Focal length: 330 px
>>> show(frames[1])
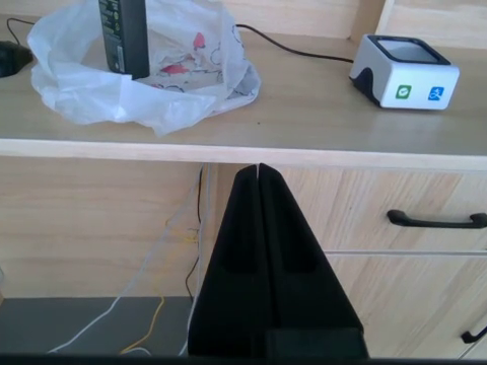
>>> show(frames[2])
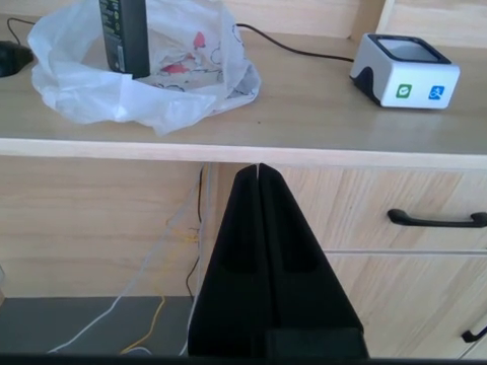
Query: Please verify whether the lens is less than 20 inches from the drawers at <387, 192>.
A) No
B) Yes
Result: B)
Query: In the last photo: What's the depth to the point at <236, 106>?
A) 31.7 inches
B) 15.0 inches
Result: B)
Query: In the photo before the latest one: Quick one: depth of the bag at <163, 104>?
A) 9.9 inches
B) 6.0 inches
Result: A)
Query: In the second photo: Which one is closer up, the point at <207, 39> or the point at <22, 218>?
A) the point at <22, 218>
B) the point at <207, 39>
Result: B)
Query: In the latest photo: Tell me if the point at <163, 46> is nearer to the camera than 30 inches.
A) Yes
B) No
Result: A)
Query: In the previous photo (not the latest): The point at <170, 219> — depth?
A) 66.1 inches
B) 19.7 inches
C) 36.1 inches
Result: C)
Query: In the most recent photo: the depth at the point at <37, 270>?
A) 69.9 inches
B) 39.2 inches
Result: B)
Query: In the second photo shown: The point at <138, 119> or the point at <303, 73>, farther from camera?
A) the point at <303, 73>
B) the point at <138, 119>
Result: A)
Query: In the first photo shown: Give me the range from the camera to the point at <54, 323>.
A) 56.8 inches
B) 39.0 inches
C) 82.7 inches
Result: B)
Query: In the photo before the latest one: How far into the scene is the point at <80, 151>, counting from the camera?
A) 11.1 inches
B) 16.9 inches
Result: A)
